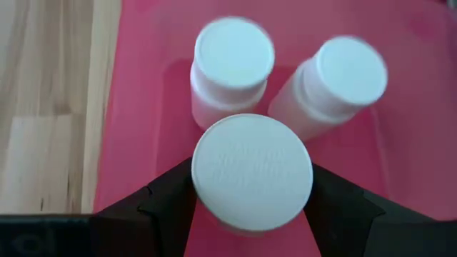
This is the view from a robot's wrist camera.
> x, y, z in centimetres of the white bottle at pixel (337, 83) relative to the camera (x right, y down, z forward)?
5.1, -2.3, 11.0
